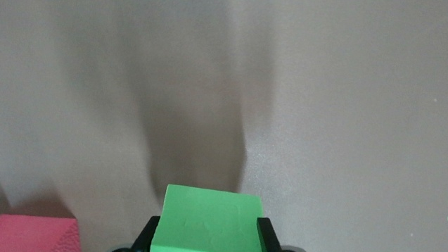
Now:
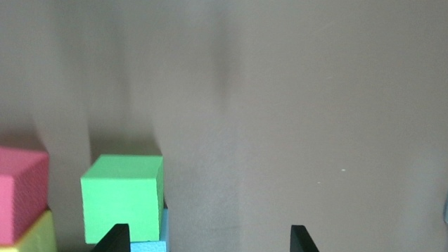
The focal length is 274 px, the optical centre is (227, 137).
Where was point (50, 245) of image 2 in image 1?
out of view
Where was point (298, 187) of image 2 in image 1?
[383, 241]
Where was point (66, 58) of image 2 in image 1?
[78, 111]
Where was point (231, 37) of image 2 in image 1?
[288, 60]
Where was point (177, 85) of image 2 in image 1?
[217, 130]
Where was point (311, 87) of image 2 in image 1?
[405, 115]
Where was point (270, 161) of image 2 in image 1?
[344, 213]
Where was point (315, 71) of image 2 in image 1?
[412, 92]
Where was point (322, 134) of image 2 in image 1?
[419, 175]
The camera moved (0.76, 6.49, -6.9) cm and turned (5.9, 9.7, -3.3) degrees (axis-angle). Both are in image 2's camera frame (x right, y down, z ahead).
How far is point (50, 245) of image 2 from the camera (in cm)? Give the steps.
Same point in image 1: out of view, so can't triangulate
Depth ~ 27.5 cm
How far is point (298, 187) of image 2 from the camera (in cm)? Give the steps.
Same point in image 1: (383, 241)
Lens distortion: small
Without the rotation = (383, 241) rotated by (-5.9, -9.7, 3.3) degrees = (325, 273)
Shift in y = 273 - 187 = 86 px
Pixels from centre = 273 - 137 = 136 px
Depth = (focal length * move down - pixels from centre * move ahead) / shift = (274 * 6.49 - 136 * (-6.9)) / 86 = (1778.26 - (-938.4)) / 86 = 2716.66 / 86 = 31.6 cm
